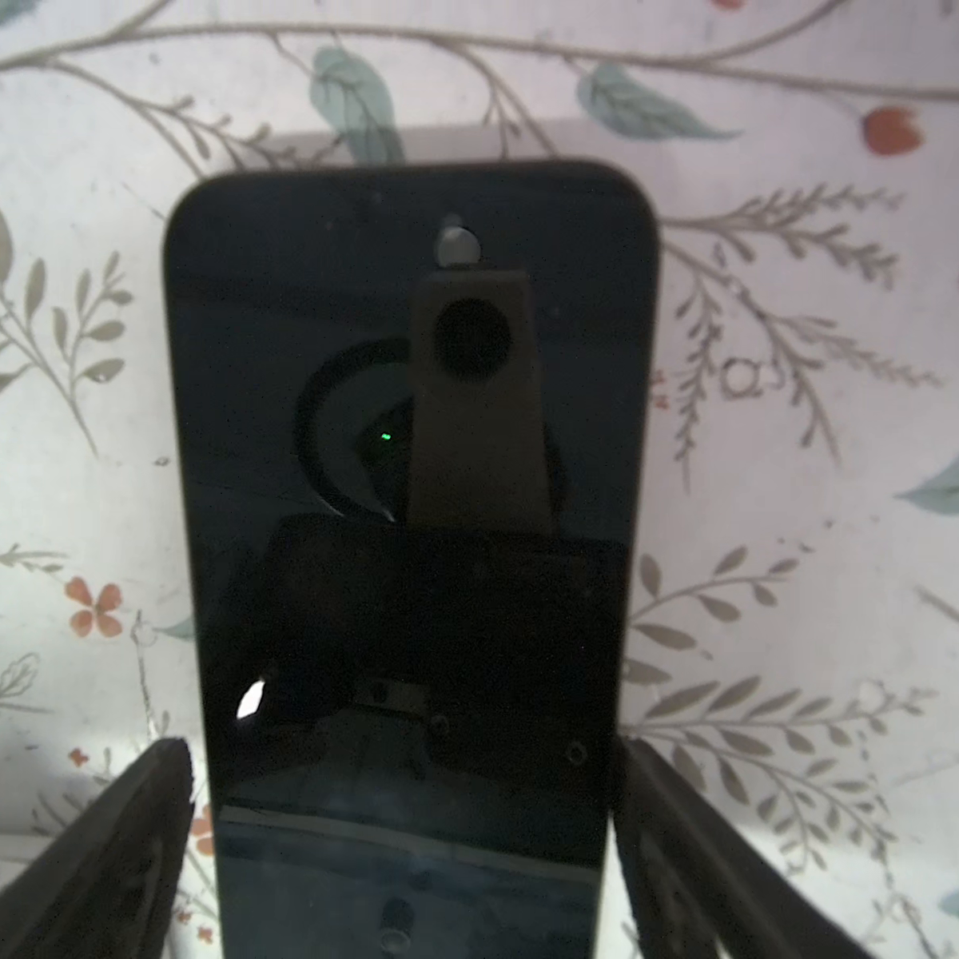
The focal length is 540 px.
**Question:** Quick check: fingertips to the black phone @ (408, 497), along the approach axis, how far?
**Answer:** 0.010 m

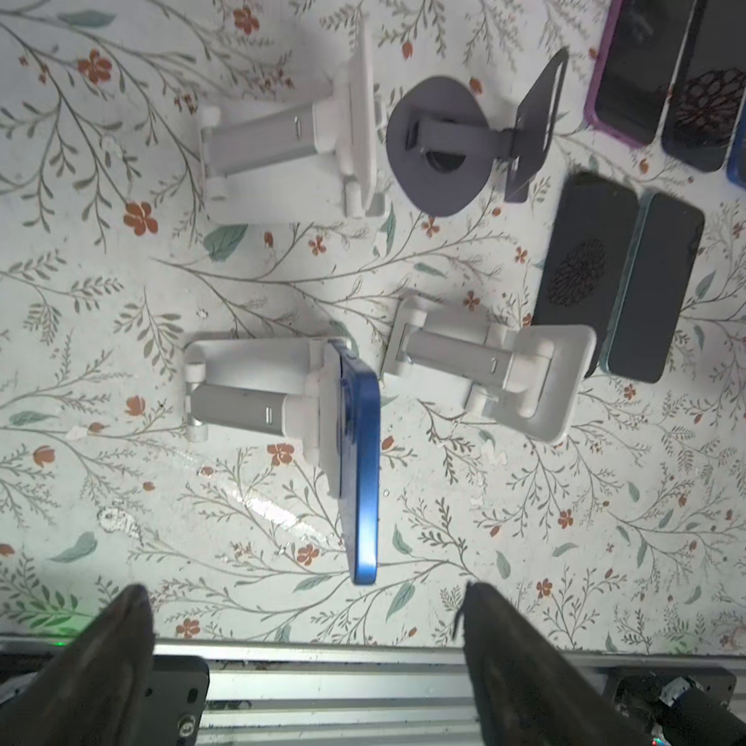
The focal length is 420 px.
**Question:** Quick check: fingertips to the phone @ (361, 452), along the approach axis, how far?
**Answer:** 0.046 m

